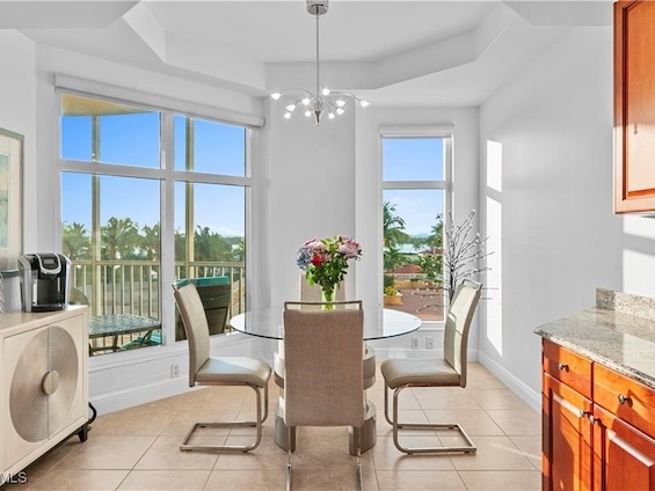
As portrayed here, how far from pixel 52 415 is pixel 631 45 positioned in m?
3.52

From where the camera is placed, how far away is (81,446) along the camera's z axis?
119 inches

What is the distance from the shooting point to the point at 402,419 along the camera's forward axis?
3.51 m

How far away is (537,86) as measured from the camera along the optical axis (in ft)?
12.1

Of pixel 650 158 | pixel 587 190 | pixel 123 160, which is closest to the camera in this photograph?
pixel 650 158

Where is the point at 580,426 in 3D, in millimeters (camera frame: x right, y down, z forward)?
(987, 709, 1910)

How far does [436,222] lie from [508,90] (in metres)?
1.47

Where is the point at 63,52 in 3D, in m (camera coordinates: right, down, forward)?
(-1.92, -1.40, 3.47)

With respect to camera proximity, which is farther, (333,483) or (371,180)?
(371,180)

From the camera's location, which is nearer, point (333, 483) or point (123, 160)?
point (333, 483)

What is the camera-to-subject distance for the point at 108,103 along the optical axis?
381cm

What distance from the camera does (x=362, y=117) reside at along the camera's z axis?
500cm

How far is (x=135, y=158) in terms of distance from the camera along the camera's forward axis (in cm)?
397

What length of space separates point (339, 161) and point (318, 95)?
146cm

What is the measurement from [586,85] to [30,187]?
144 inches

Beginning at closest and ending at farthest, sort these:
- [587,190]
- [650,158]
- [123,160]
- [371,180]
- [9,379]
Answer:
[650,158] < [9,379] < [587,190] < [123,160] < [371,180]

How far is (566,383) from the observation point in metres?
2.02

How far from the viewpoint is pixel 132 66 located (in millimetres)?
3834

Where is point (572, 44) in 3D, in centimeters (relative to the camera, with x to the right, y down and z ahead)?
(159, -131, 318)

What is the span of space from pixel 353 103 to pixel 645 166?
3.00 meters

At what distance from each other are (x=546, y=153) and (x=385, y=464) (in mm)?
2425

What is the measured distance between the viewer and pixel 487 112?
4728mm

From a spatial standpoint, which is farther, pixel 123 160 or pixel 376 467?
pixel 123 160
